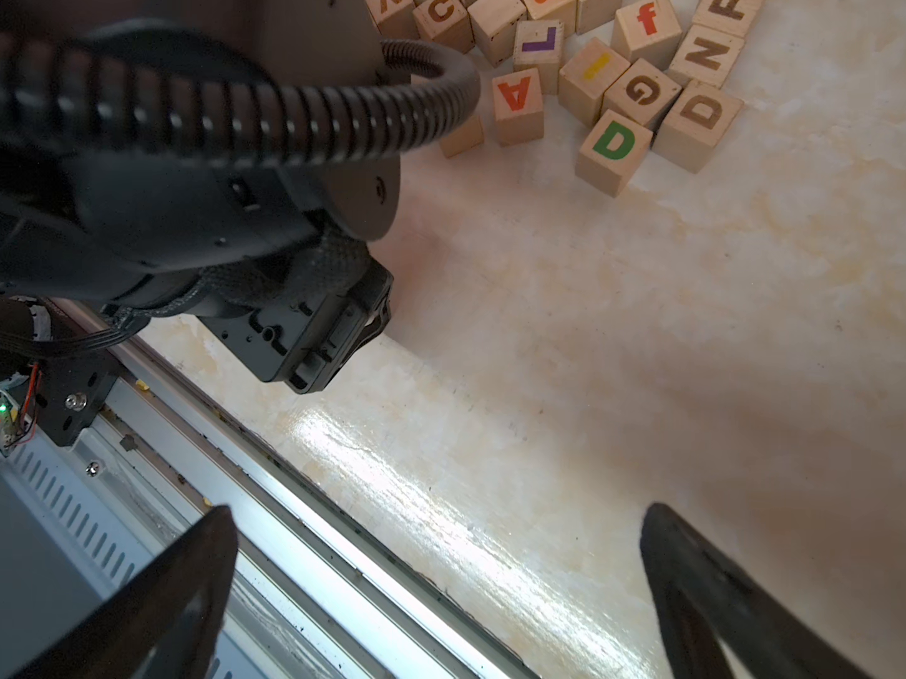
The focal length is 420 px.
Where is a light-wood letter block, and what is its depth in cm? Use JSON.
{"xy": [704, 111], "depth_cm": 22.8}
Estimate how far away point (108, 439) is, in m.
0.32
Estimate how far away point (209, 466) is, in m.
0.29
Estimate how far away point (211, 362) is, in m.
0.31
